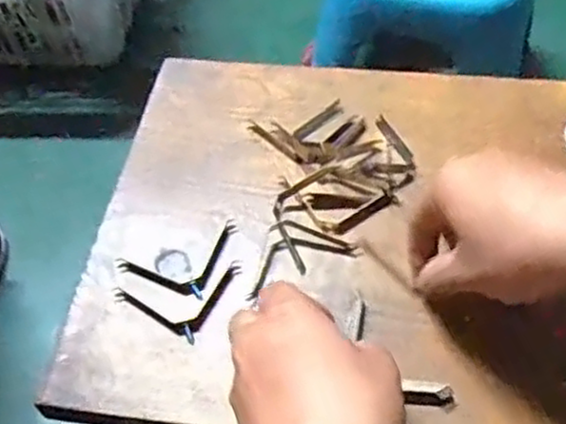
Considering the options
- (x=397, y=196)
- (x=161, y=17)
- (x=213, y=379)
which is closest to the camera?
(x=213, y=379)

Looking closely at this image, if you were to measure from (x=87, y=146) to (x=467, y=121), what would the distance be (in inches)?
26.93

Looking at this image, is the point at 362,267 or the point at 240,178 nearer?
the point at 362,267

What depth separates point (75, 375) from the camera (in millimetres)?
422

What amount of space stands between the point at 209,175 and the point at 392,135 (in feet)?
0.427

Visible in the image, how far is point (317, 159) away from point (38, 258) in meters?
0.598

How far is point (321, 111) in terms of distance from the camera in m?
0.537

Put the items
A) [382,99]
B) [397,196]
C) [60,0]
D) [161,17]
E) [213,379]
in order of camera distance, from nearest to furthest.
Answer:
[213,379] < [397,196] < [382,99] < [60,0] < [161,17]

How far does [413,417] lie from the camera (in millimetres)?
407

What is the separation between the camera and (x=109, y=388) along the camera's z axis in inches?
16.46

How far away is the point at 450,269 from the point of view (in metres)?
0.395

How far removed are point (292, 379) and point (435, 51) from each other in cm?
78.2

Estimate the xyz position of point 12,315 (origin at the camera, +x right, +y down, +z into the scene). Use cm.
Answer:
(-34.0, 13.0, 92.8)

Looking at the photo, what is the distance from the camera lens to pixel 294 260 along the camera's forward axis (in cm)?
46.4

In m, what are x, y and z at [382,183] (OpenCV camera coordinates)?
(0.066, -0.019, 0.496)

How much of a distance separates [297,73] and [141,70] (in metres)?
0.676

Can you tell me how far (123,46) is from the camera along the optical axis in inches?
45.11

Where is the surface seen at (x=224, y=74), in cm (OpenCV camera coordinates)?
(-4.6, -10.6, 57.3)

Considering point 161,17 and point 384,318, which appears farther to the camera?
point 161,17

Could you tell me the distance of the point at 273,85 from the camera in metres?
0.566

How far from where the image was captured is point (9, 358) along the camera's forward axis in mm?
902

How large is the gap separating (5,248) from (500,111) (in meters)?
0.672

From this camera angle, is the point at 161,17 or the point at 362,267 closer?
the point at 362,267
